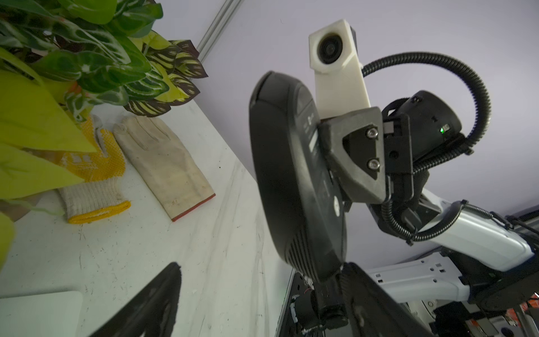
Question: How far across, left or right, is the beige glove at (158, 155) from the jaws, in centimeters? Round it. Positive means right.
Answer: -23

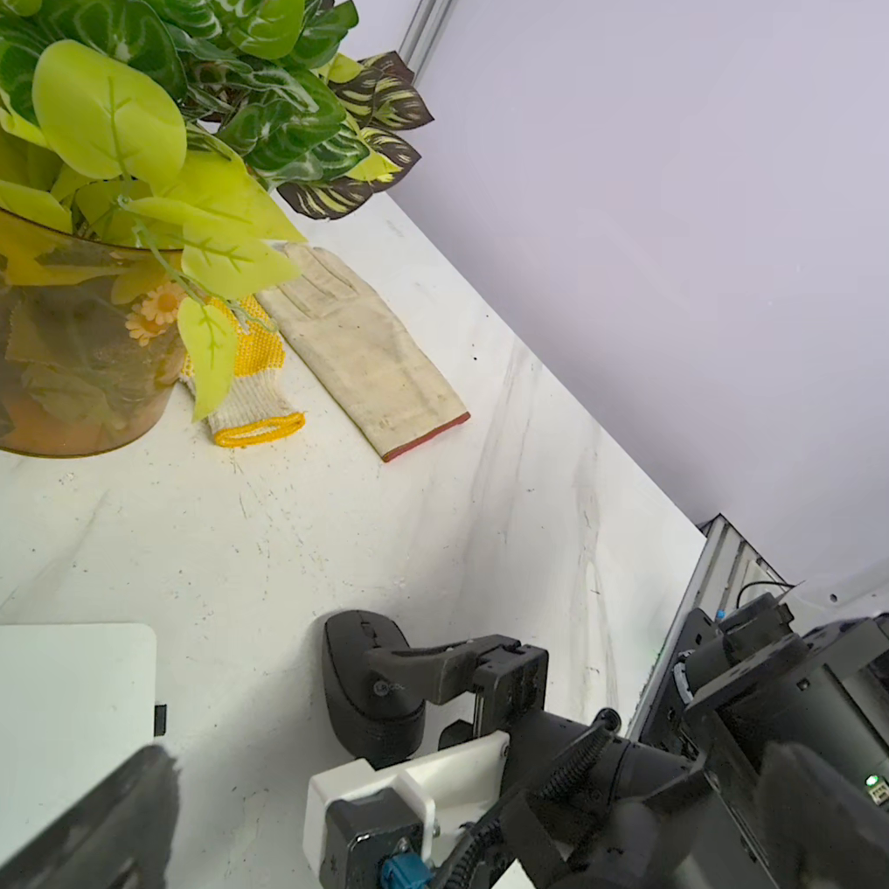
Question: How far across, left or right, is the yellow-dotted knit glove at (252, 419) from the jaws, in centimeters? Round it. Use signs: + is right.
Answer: -18

